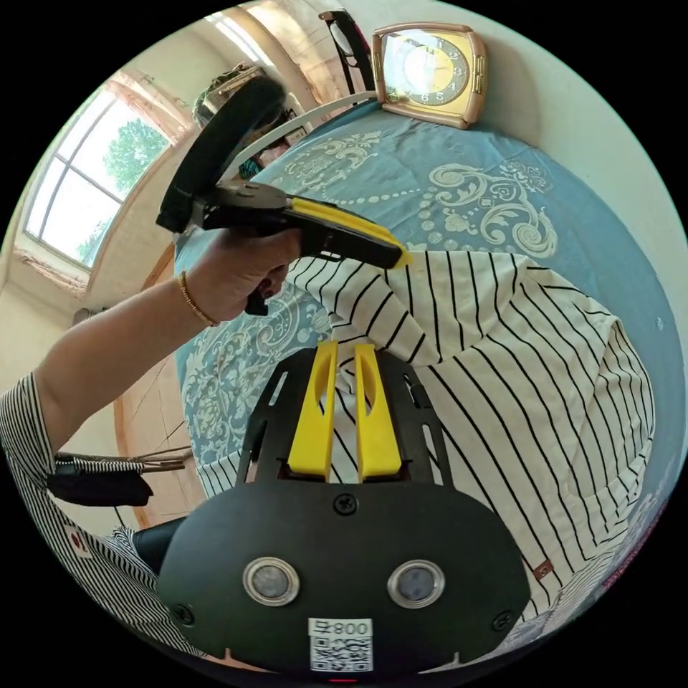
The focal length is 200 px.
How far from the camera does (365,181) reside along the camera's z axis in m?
0.302

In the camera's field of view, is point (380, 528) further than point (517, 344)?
No

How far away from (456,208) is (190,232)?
77.5 cm

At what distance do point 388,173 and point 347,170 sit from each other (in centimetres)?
9.8

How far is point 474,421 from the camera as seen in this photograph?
0.539 ft

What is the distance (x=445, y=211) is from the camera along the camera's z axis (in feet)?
0.768

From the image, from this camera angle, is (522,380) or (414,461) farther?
(522,380)

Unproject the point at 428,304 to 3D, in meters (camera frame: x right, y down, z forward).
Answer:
(0.090, -0.047, 0.197)

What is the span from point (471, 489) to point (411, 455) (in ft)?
0.552

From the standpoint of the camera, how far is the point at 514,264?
0.167m

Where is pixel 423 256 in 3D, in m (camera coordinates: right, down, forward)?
(0.093, -0.106, 0.207)

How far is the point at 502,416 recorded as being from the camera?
155 millimetres

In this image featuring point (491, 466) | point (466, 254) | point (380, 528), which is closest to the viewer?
point (380, 528)

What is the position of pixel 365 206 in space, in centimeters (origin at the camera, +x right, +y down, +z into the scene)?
(3.8, -23.5, 28.4)

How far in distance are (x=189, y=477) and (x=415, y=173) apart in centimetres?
188.7

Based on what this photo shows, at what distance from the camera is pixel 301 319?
26.9 centimetres

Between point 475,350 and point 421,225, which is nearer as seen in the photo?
point 475,350

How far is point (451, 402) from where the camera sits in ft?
0.580

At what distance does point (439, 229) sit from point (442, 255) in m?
0.069

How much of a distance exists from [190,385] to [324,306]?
0.305 meters

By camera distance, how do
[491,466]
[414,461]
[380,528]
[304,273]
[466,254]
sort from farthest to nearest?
[304,273] → [466,254] → [491,466] → [414,461] → [380,528]

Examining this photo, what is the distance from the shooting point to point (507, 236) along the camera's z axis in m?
0.194

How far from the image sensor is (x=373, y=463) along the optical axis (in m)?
0.060
